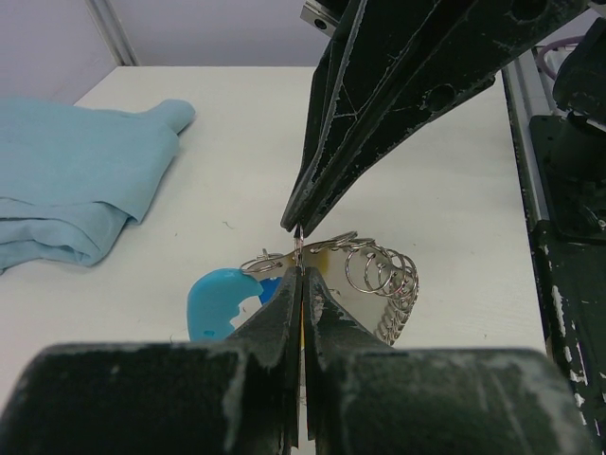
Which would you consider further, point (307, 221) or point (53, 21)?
point (53, 21)

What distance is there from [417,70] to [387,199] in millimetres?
302

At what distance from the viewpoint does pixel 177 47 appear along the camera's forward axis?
730mm

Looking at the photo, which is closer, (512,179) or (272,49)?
(512,179)

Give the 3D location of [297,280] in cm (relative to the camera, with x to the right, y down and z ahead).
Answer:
(-0.4, 1.8, 12.7)

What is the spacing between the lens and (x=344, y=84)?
119mm

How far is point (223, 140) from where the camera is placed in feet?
1.691

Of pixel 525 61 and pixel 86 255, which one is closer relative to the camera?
pixel 86 255

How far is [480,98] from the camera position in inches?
20.39

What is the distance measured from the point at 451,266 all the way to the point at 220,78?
507 mm

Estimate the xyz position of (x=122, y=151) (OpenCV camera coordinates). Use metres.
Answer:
(-0.227, -0.092, 0.448)

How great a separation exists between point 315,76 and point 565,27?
24.02 inches

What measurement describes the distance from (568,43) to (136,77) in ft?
2.411

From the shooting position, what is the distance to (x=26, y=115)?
0.475m

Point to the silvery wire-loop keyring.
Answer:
(381, 279)

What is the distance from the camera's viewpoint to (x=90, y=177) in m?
0.431

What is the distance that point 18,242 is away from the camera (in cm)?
39.0

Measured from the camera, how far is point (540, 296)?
318 millimetres
